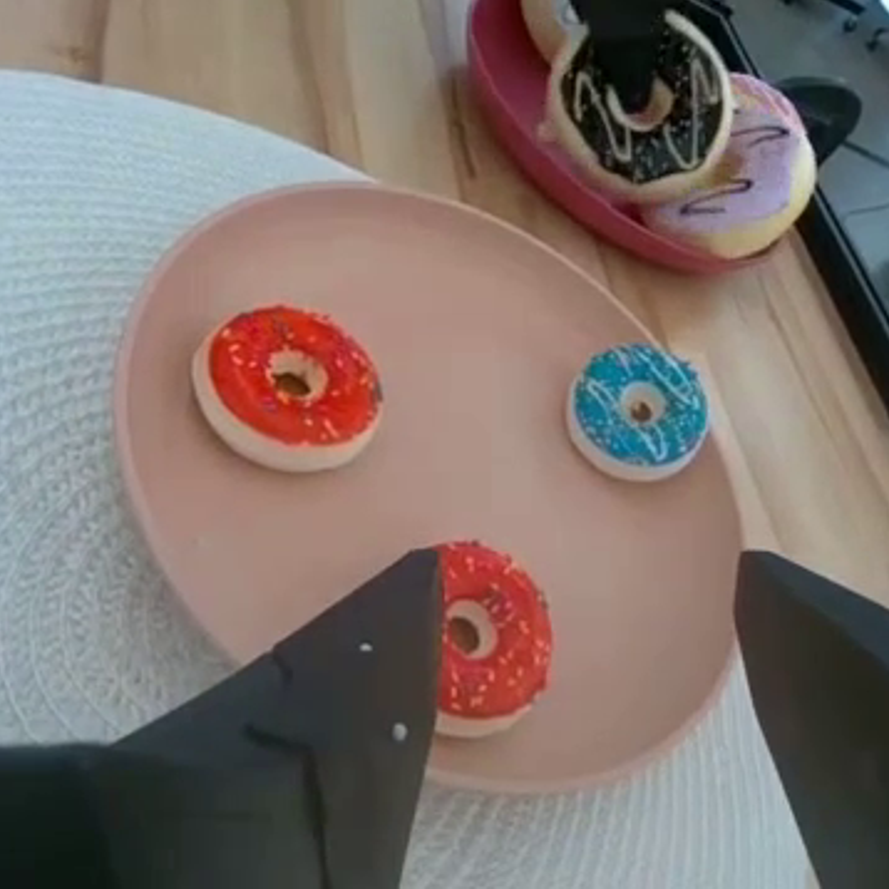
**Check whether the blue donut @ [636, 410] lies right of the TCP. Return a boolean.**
true

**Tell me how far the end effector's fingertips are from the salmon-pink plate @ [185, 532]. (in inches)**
about 5 inches

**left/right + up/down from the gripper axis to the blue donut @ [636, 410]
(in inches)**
right: 1 inch; down: 1 inch

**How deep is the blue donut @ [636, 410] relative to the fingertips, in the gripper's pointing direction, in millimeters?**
about 164 millimeters

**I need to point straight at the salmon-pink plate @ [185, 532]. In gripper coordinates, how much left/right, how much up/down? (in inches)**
left: 4 inches; down: 1 inch

